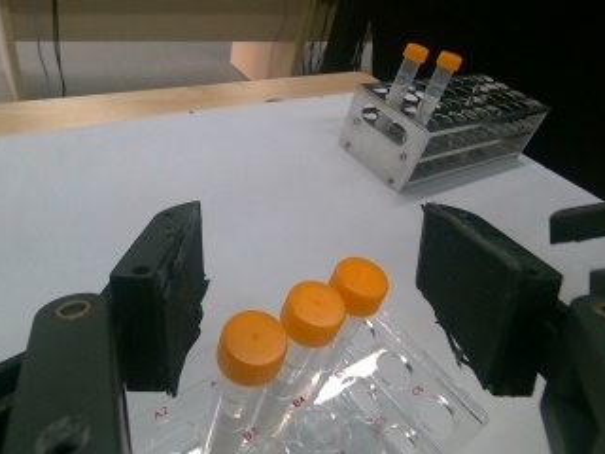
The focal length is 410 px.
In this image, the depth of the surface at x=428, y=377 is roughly 8 in.
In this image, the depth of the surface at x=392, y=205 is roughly 16 in.
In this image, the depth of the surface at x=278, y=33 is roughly 68 in.
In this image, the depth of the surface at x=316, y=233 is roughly 14 in.
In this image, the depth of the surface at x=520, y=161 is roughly 22 in.
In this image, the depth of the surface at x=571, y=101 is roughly 40 in.
